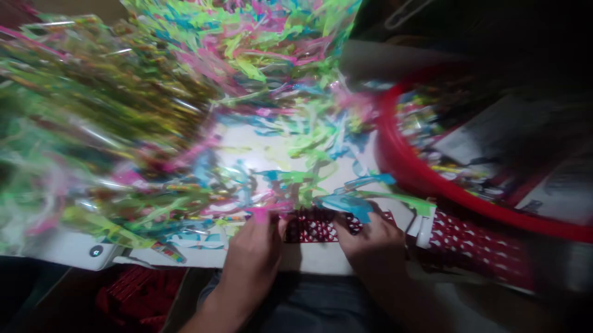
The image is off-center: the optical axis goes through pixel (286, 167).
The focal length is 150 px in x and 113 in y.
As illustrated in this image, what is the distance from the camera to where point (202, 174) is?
25.4 centimetres

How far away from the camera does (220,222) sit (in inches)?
8.77

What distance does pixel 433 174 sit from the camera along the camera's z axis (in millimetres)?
171

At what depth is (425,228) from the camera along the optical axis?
0.619 feet

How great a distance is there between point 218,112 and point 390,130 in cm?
36.1

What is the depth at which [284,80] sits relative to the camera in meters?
0.33

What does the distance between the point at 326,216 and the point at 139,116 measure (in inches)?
15.61

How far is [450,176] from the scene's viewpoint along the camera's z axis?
167 mm

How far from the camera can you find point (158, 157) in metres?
0.25

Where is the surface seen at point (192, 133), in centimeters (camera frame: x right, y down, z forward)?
(-21.0, -10.1, 32.7)

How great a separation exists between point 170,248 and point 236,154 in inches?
9.86

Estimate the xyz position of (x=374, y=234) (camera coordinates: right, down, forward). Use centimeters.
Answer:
(10.3, 10.4, 17.1)

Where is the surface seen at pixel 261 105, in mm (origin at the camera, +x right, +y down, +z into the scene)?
(-60, -204, 360)

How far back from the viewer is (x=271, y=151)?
1.069 feet

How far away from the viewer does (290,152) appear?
12.60 inches
